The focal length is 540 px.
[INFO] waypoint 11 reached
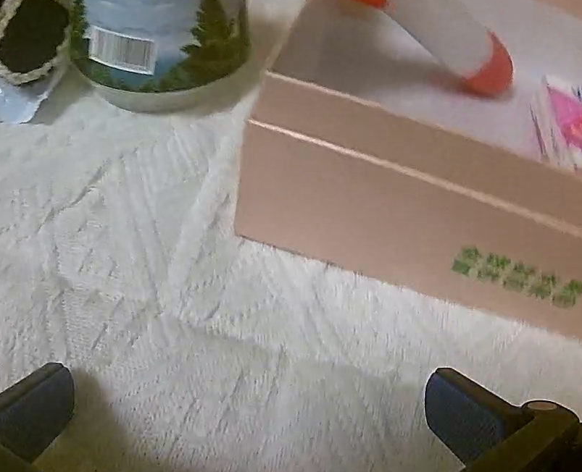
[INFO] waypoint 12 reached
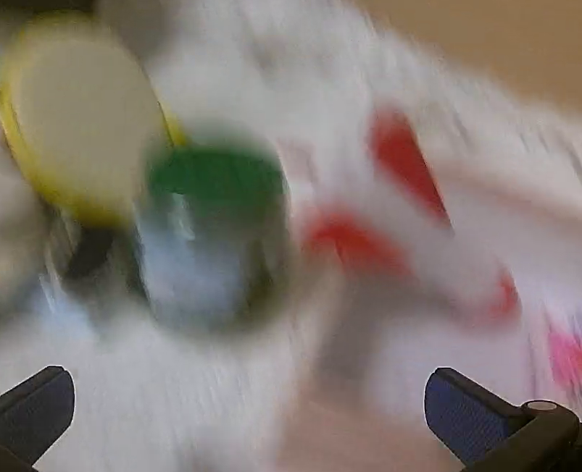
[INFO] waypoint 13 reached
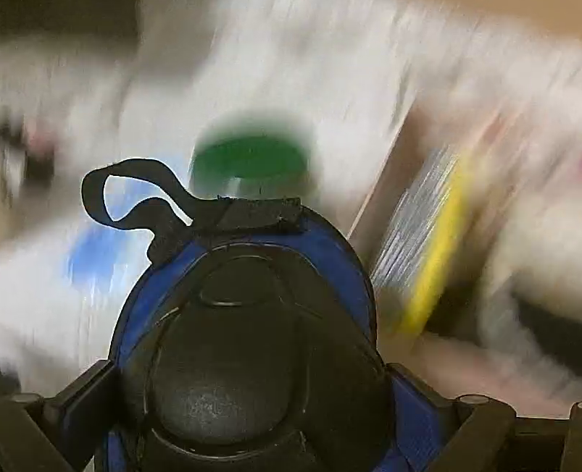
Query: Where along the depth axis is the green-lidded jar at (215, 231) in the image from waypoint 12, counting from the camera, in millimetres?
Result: 219 mm
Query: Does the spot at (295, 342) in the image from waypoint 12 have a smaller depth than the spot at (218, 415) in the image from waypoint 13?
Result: no
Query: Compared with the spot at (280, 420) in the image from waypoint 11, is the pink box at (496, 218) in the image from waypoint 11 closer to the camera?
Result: no
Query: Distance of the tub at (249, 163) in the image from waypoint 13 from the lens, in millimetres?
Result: 275 mm
